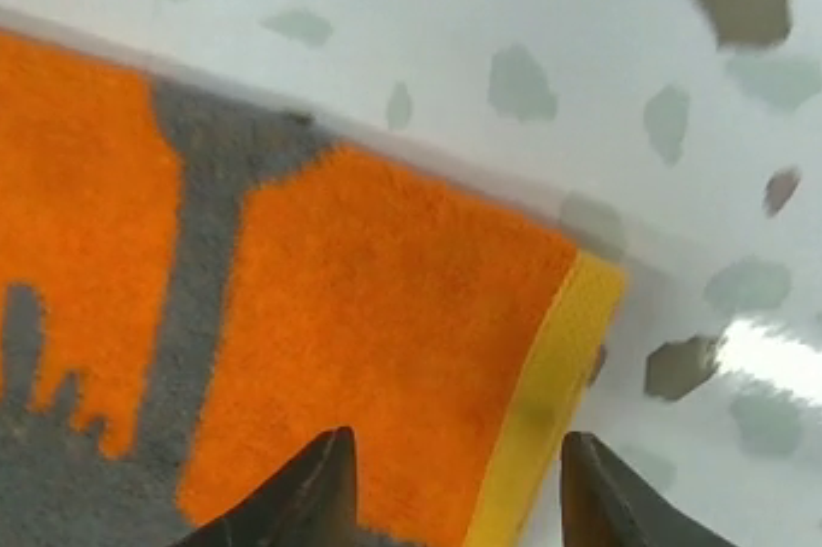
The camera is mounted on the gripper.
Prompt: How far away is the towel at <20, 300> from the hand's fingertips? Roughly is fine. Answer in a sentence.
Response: The distance from the fingertips to the towel at <20, 300> is 11 cm.

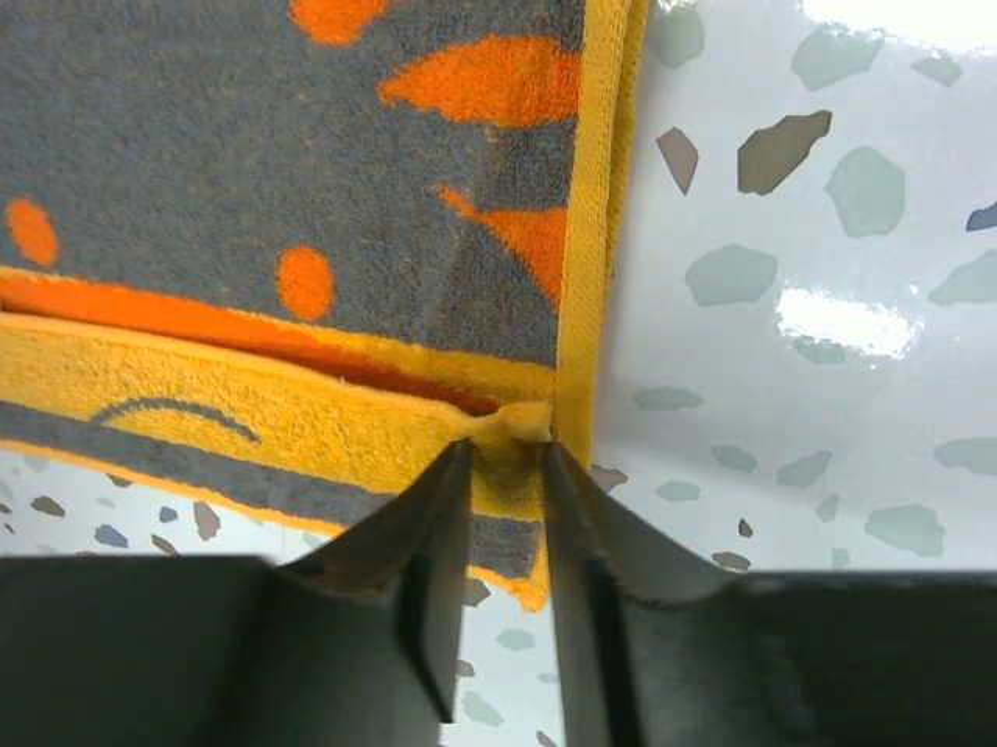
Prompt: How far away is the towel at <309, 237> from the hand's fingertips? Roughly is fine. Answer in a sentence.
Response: The distance from the fingertips to the towel at <309, 237> is 8 cm.

